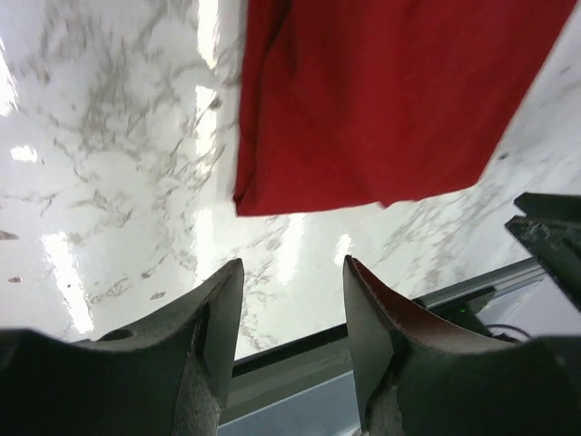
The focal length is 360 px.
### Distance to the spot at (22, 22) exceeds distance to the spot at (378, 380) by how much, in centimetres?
4.7 cm

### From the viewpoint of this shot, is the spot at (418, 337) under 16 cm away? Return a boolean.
true

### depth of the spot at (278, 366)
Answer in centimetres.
43.2 cm

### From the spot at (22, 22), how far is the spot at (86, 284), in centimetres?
15.1 cm

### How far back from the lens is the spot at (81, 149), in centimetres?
16.9 cm

